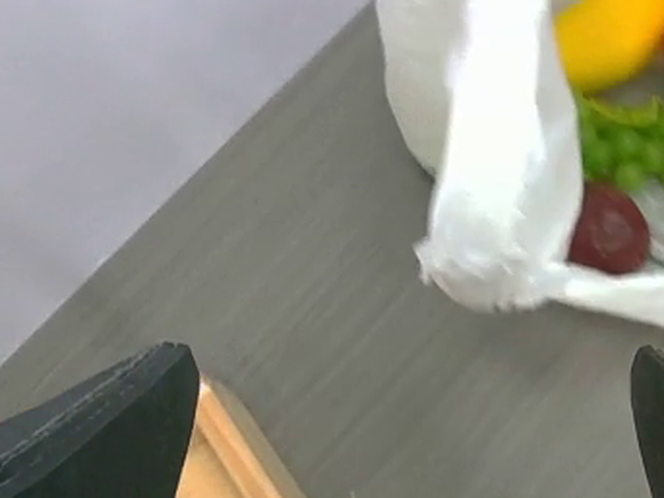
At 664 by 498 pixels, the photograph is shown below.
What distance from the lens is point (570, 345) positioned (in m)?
0.443

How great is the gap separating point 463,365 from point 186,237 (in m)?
0.233

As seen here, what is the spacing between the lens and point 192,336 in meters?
0.537

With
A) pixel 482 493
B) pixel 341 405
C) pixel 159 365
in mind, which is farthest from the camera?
pixel 341 405

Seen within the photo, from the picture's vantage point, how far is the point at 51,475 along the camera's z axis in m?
0.096

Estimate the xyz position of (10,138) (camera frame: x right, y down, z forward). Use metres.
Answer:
(-0.192, -0.066, 0.486)

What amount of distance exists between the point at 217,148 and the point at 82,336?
0.557 ft

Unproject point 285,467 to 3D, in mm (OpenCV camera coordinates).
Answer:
(-28, 135, 471)

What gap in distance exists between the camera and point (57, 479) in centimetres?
9.8

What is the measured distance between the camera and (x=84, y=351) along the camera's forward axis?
0.563 meters

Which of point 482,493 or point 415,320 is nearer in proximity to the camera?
point 482,493

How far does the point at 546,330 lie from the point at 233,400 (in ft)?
0.656

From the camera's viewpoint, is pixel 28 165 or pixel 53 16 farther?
pixel 28 165

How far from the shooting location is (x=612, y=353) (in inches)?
17.01

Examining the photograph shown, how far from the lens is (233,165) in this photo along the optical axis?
0.591 meters

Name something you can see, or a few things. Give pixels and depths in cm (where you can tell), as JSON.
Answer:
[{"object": "bag", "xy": [486, 93]}, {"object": "bench", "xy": [448, 442], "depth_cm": 44.4}]

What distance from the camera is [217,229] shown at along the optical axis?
22.41 inches

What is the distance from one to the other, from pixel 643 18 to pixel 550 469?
0.919ft
